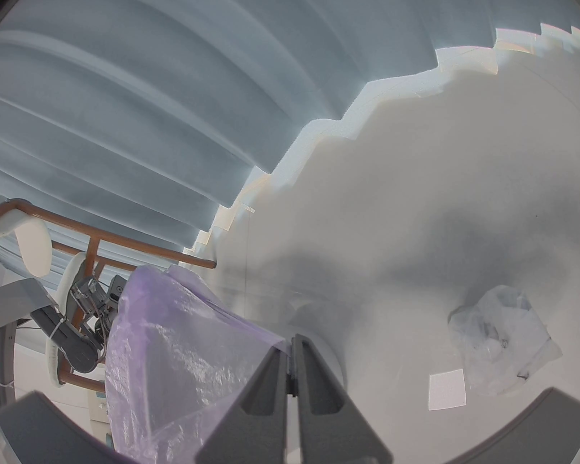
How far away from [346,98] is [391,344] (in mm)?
473

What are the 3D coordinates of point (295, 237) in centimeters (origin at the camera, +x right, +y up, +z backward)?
(1.1, -1.0, -38.9)

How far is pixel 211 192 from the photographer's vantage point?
21.40 inches

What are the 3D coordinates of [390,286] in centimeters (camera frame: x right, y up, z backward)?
(13.3, -7.0, -22.1)

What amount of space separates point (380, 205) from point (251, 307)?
1.124 ft

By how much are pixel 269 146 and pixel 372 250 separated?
1.174 ft

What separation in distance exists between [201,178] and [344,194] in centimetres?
40.6

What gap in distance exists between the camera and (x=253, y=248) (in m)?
0.487

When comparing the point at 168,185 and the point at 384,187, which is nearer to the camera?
the point at 384,187

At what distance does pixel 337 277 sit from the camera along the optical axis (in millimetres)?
286

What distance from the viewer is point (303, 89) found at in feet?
1.154

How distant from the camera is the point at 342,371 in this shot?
216 mm

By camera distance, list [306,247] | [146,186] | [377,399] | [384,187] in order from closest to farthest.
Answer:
[377,399]
[384,187]
[306,247]
[146,186]

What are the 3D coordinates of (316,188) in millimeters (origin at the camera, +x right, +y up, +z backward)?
(57, 94, -396)

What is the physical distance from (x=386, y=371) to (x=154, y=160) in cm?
64.6

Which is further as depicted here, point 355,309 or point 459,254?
point 355,309

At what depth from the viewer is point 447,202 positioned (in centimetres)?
19.6

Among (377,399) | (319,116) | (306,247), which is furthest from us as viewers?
(319,116)

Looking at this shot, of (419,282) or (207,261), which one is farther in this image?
(207,261)

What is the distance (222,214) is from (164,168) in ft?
1.004

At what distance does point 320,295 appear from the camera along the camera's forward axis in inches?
11.61

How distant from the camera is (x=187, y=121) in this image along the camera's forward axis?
0.418 m

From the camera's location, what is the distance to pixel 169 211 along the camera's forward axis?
58.7 centimetres
